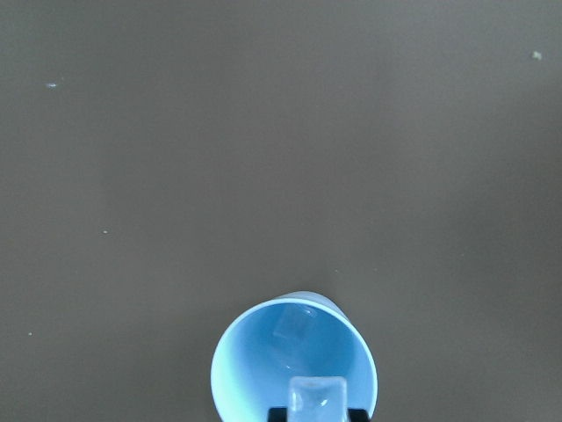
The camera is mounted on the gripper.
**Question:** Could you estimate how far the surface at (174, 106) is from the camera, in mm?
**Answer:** ~286 mm

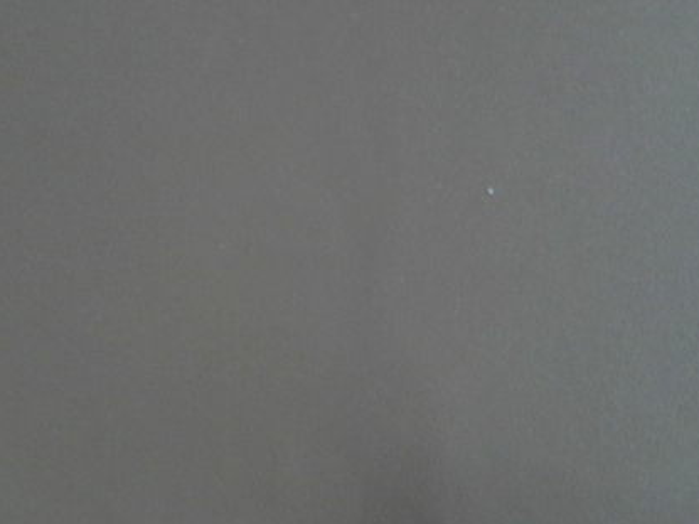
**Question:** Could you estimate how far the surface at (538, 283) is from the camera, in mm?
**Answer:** ~186 mm

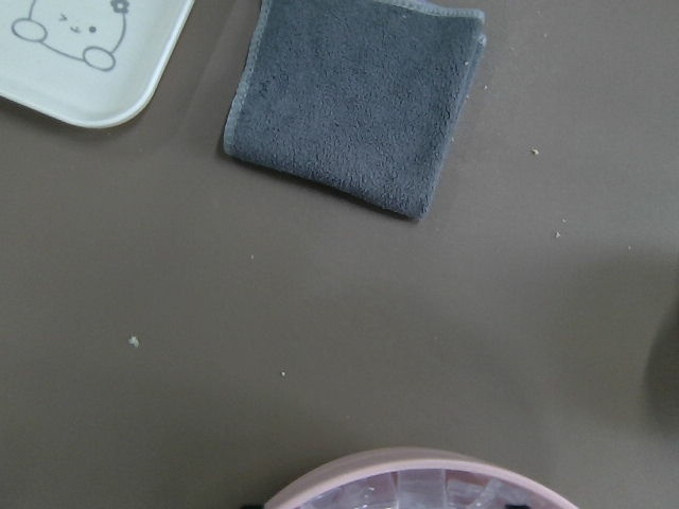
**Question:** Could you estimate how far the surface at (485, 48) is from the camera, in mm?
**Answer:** ~299 mm

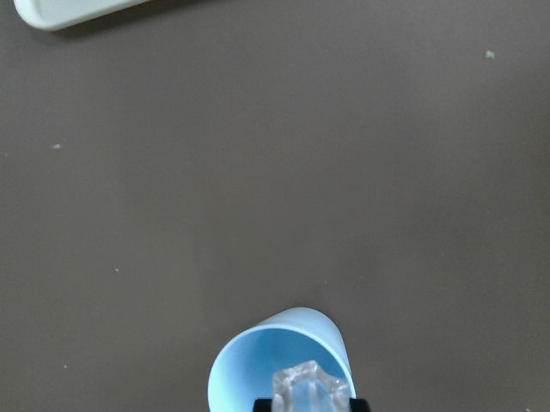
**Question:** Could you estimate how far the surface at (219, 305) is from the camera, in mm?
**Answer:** ~296 mm

